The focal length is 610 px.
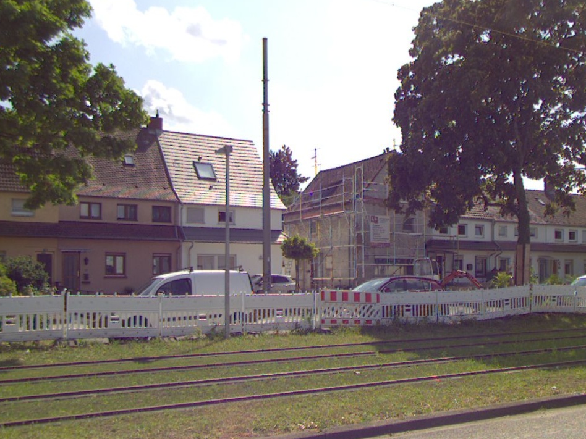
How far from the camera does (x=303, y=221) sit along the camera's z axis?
45001 millimetres

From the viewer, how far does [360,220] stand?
4028cm

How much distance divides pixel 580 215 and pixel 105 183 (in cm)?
4069

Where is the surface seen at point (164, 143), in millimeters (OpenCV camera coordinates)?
(-7897, -4426, 37558)

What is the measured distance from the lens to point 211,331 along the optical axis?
47.7ft

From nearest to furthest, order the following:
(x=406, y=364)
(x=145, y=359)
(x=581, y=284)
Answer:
1. (x=406, y=364)
2. (x=145, y=359)
3. (x=581, y=284)

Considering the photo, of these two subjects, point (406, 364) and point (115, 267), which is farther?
point (115, 267)

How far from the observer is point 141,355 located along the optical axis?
37.7 ft

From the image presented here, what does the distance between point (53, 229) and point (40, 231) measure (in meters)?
0.62

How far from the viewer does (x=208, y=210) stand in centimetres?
3491

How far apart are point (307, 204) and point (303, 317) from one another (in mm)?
27234

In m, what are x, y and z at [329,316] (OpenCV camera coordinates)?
(1.02, 2.60, 16.83)

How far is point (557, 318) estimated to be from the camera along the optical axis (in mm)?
19413

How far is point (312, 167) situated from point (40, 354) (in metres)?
38.6

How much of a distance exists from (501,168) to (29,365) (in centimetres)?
1968

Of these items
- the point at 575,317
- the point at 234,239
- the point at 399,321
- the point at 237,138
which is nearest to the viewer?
the point at 399,321

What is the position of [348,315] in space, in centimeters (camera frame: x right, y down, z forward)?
(159, 262, 1718)

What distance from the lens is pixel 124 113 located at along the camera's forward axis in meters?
14.4

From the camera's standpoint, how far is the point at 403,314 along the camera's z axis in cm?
1778

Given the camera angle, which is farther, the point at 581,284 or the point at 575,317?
the point at 581,284

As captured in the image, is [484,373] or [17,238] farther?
[17,238]

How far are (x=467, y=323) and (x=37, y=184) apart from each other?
40.0 ft

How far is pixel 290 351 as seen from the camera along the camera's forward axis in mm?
12195
